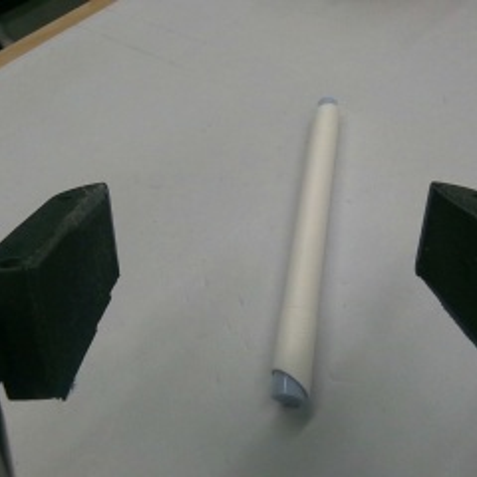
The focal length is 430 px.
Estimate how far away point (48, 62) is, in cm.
34.5
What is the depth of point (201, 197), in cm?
20.6
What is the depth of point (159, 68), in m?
0.297
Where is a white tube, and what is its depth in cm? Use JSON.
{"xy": [297, 322], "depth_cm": 14.6}
